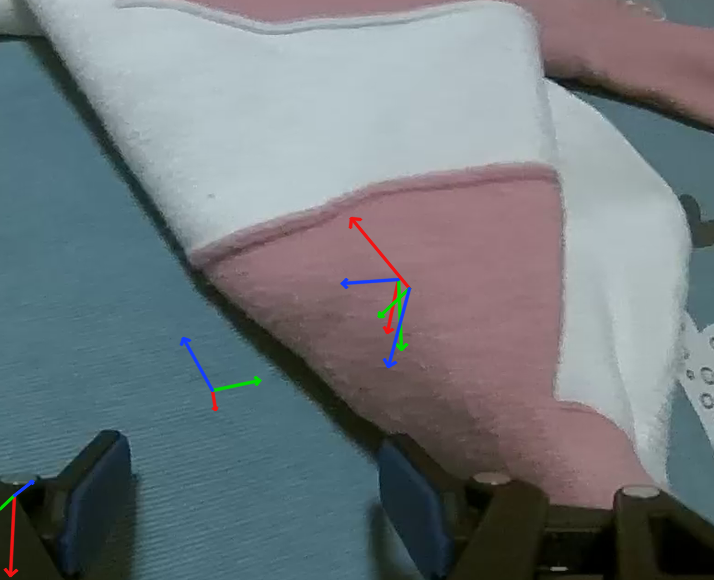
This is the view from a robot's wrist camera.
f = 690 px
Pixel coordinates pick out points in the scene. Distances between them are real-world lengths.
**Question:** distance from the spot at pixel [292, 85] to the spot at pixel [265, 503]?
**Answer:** Just about 13.4 cm.

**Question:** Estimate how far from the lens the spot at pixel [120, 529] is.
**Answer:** 16.3 cm from the camera.

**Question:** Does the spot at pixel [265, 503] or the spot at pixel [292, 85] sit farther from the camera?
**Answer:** The spot at pixel [292, 85] lies farther out.

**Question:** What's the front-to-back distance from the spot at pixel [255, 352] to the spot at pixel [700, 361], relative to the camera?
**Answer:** 7.9 cm farther.

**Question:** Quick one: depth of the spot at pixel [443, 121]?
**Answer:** I'd say 21.9 cm.

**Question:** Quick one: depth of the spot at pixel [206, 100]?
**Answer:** I'd estimate 21.3 cm.

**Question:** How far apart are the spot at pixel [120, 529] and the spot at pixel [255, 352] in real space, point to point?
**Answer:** I get 6.9 cm.

